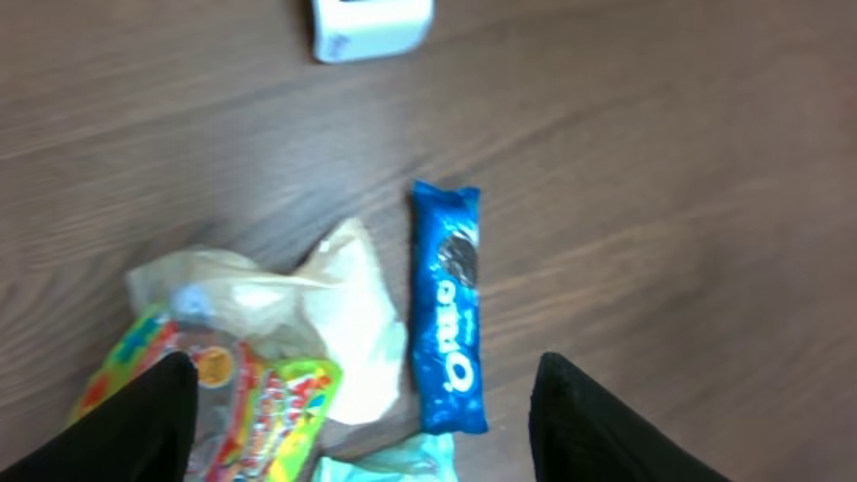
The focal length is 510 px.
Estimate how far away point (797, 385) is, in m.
0.49
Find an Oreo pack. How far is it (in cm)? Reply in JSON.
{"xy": [449, 307], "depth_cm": 39.4}
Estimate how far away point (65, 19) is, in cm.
39.4
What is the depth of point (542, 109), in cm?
46.4
